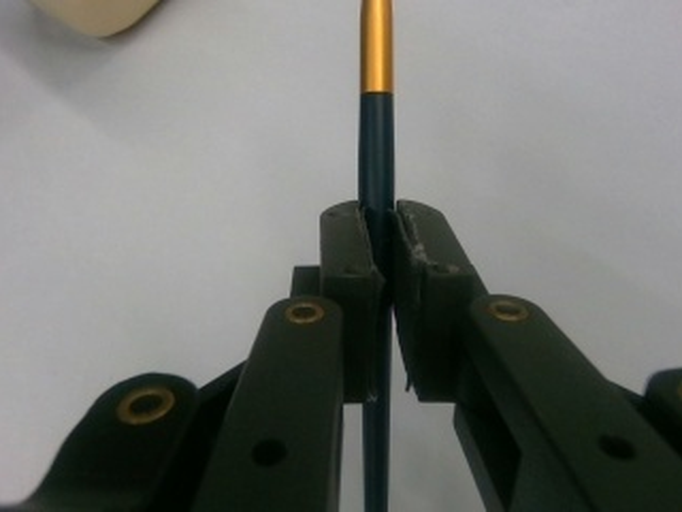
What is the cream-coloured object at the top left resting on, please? On a plain, whitish surface.
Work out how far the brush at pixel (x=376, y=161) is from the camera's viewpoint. 9.1 centimeters
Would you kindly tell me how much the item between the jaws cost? I can't tell its price from the photo.
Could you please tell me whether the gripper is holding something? Yes, the gripper is holding a slim stick.
